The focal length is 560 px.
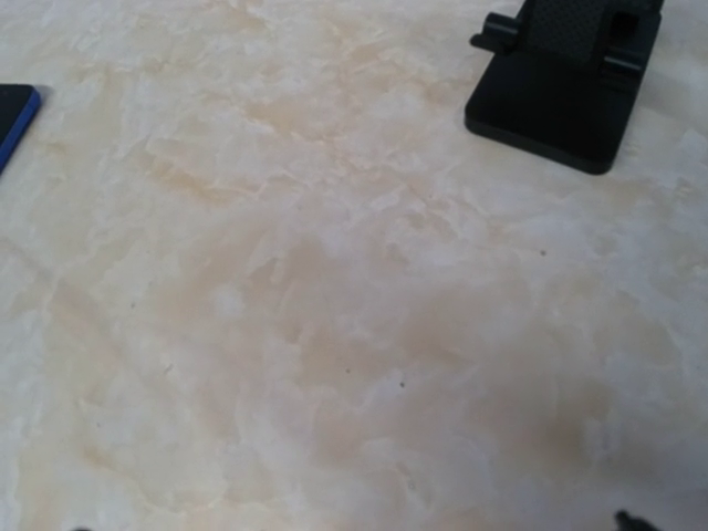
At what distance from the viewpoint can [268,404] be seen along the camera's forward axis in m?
0.211

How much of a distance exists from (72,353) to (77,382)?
0.015 metres

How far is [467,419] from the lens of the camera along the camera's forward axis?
19.6 cm

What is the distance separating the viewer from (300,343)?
0.220 metres

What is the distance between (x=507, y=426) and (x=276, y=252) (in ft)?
0.387

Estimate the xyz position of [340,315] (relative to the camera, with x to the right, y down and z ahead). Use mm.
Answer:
(-3, 20, 222)

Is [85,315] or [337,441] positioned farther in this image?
[85,315]

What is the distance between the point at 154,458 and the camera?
20.8 cm

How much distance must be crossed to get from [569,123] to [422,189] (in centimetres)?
7.2

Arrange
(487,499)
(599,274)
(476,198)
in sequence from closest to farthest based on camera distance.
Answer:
(487,499), (599,274), (476,198)

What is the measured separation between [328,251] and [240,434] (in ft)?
0.270

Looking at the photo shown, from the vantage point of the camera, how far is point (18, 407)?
0.228 metres

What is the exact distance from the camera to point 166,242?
25.3 cm

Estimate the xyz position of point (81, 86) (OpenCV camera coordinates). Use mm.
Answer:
(-164, -110, 318)

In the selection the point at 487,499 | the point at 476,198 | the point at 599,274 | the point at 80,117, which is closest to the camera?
the point at 487,499

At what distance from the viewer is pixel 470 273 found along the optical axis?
221 millimetres

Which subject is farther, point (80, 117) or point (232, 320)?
point (80, 117)

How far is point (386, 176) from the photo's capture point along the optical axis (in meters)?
0.248

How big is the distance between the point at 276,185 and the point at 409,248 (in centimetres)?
7.1

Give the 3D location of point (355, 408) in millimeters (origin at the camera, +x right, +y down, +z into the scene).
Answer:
(3, 53, 205)

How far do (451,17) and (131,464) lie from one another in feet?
0.880

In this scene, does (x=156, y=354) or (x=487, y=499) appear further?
(x=156, y=354)

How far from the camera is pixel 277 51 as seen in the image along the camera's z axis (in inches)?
11.74
